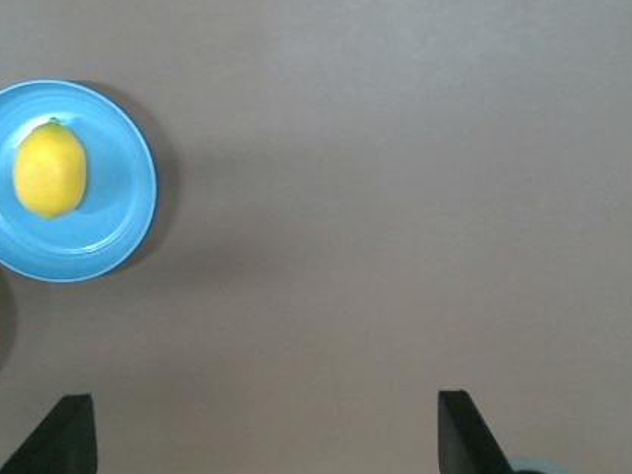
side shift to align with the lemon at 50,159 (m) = 0.214 left
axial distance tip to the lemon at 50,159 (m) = 0.364
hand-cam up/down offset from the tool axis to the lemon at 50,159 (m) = 0.044 up
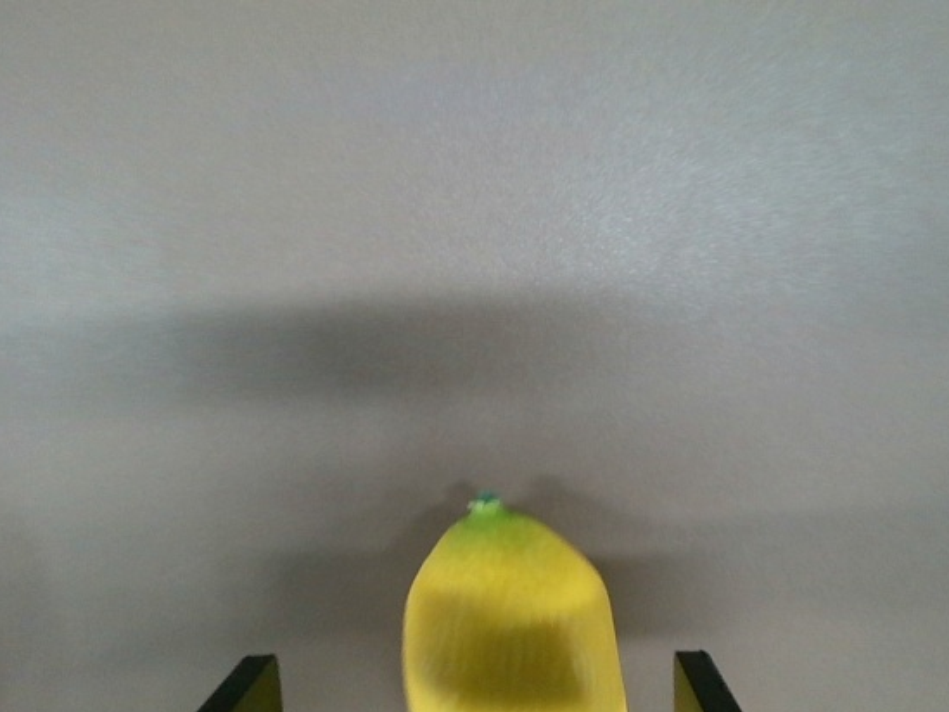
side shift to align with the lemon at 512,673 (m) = 0.008 right
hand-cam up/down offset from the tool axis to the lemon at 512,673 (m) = 0.003 down
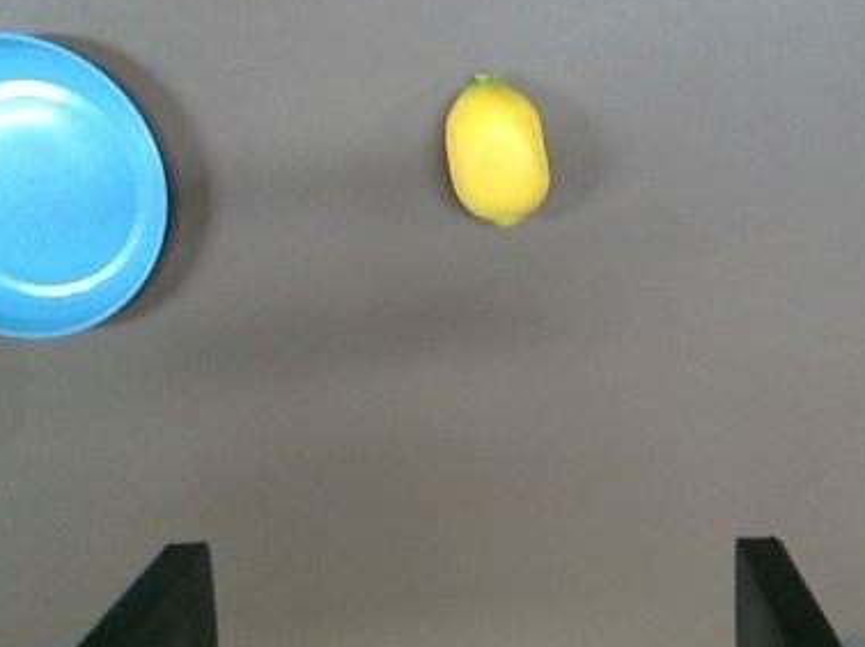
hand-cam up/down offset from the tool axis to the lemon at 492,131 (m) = 0.074 up
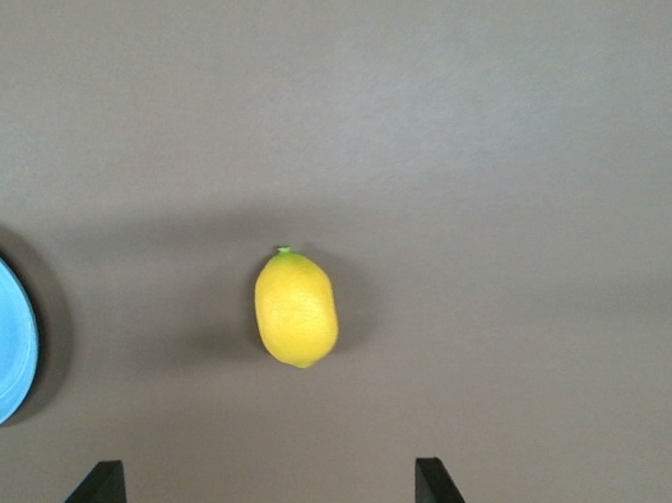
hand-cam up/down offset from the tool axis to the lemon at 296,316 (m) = 0.017 up
